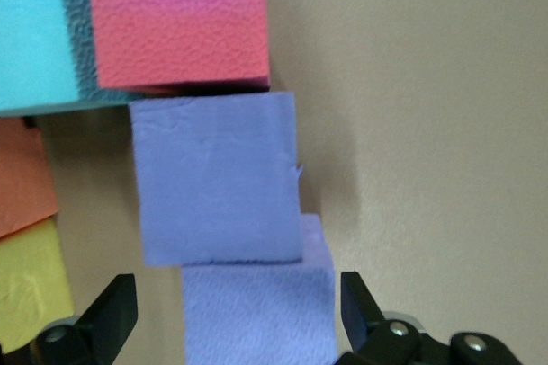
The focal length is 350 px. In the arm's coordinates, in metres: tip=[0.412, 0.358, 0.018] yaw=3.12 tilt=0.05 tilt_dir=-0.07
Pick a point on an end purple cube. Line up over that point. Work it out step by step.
End purple cube: at (261, 311)
Where the gripper would land: (239, 277)
Gap right in the picture ≈ 0.013 m
Gap up in the picture ≈ 0.007 m (measured in the arm's xy plane; from this camera angle, the point appears below the landing spot)
Picture right, in the arm's axes = (cos(yaw), sin(yaw)) = (cos(3.12), sin(3.12)) = (-1.000, 0.022)
Picture up, in the arm's axes = (-sin(yaw), cos(yaw)) = (-0.022, -1.000)
Move = gap right · picture right + gap up · picture up = 0.013 · (-1.000, 0.022) + 0.007 · (-0.022, -1.000) = (-0.013, -0.007) m
Target = tip + move = (0.412, 0.358) + (-0.013, -0.007) = (0.399, 0.351) m
Length of the move = √((-0.013)² + (-0.007)²) = 0.015 m
Lined up already (within 0.02 m)? 0.015 < 0.02, so yes
